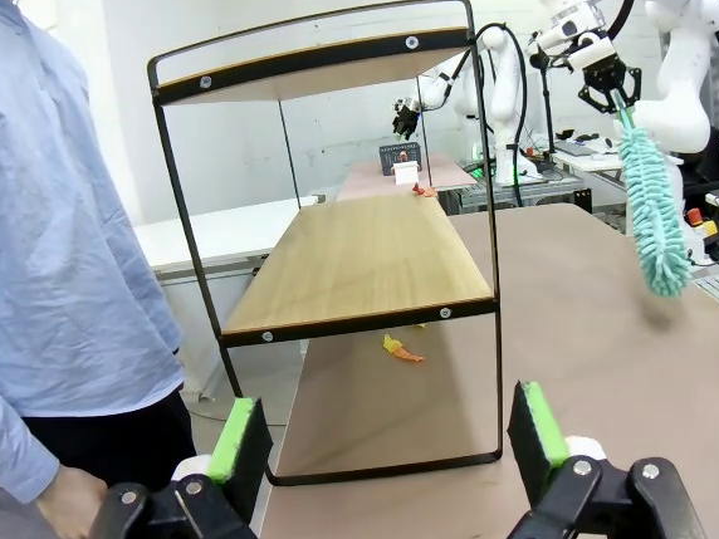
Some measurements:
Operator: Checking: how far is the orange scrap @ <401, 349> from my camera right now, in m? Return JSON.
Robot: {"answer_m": 0.562}
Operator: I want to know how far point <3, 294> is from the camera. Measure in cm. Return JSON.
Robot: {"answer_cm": 35.2}
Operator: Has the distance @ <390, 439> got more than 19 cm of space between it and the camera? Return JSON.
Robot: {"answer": true}
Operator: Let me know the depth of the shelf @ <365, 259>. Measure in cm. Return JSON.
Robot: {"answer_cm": 41.8}
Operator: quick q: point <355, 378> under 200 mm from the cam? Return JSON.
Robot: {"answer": false}
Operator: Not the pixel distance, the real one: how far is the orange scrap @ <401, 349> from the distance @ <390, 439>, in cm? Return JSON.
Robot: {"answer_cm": 16.0}
